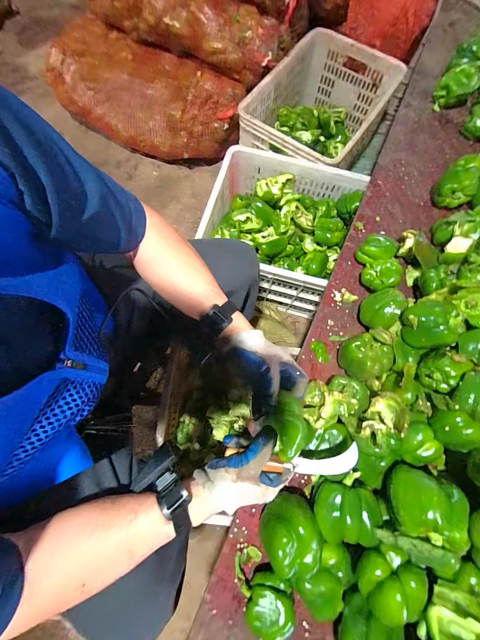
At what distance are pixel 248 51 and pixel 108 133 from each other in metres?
0.577

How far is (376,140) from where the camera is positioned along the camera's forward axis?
3.602 ft

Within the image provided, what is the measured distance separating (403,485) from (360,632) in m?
0.192

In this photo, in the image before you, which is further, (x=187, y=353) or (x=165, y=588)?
(x=187, y=353)

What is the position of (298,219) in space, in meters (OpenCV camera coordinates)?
(0.162, -0.280, 0.734)

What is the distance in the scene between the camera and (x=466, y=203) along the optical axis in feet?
1.998

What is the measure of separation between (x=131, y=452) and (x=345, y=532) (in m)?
0.340

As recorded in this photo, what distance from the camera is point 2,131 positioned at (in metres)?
0.192

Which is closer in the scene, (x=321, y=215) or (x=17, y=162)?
(x=17, y=162)

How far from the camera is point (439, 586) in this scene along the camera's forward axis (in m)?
0.349

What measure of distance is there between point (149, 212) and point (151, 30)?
0.978 meters

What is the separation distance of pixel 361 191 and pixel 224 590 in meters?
0.928

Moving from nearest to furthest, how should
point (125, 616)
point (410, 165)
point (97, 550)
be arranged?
point (97, 550) < point (125, 616) < point (410, 165)

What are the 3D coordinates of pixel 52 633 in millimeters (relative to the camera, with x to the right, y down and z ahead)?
(-463, 771, 646)

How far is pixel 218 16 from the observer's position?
80.7 centimetres

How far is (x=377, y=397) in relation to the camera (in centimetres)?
43.1

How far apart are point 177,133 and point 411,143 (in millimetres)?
751

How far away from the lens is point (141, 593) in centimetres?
33.7

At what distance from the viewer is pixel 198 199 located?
104.6 centimetres

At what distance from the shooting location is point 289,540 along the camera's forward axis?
0.367 meters

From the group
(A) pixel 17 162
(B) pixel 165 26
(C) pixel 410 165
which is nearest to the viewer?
(A) pixel 17 162

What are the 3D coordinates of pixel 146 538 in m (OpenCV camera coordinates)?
(-0.110, 0.259, 0.310)

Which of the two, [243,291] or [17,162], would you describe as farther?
[243,291]
